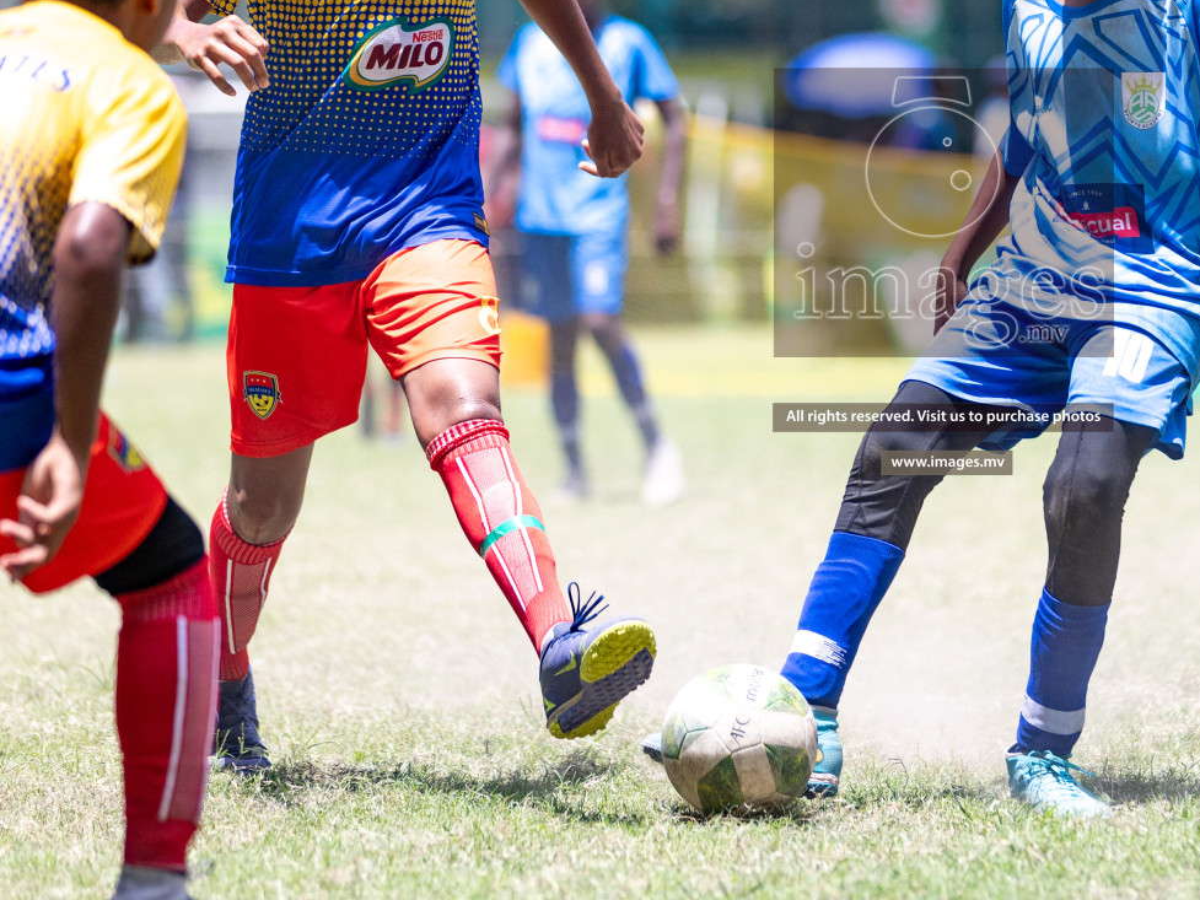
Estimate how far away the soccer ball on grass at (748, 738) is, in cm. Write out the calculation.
Endpoints: (659, 745), (818, 745)
Real size ≈ 30.4 cm
Apparent size = 818 - 659 = 159 px
Focal length ≈ 3980 px
Distance from the camera = focal length · real size / apparent size = 3980 · 30.4 / 159 = 761.0 cm
